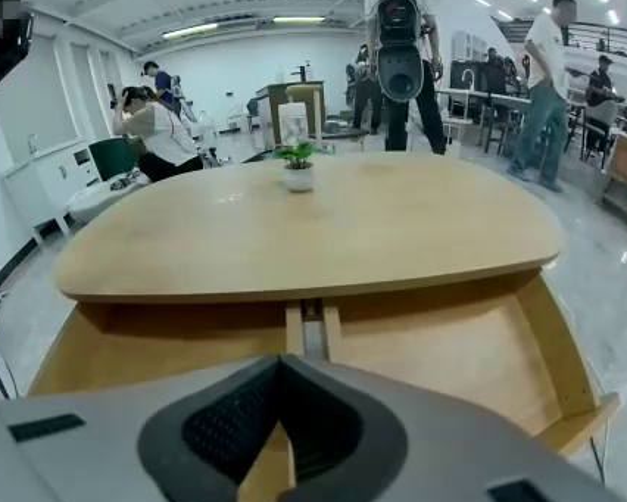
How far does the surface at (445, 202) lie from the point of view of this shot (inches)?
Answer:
13.7
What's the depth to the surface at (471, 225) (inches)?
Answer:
11.3
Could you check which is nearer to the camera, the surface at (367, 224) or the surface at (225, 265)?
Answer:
surface at (225, 265)
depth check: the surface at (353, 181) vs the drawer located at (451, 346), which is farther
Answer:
surface at (353, 181)
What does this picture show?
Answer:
It shows a gripper's view of a wooden table with two open, empty drawers and a small potted plant on top, in a bright room with people in the background.
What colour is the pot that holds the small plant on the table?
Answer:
White
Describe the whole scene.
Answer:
A light wooden table with rounded corners stands in front of the camera, with two empty drawers pulled out and a small potted plant near its far edge. A grey and black gripper shows at the bottom of the view. Behind the table is a bright room with white walls, where several people are standing or sitting.
